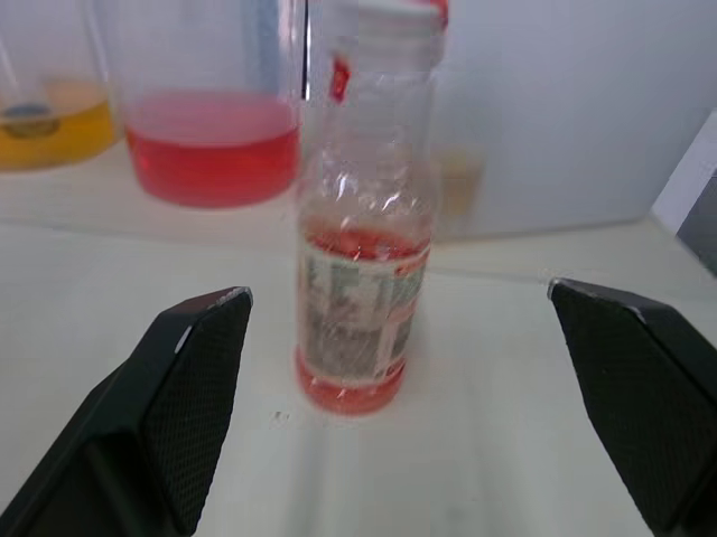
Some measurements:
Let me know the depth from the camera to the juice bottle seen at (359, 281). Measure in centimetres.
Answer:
19.2
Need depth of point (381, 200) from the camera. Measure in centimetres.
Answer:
17.6
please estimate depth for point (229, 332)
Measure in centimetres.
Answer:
8.5
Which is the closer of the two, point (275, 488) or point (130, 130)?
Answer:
point (275, 488)
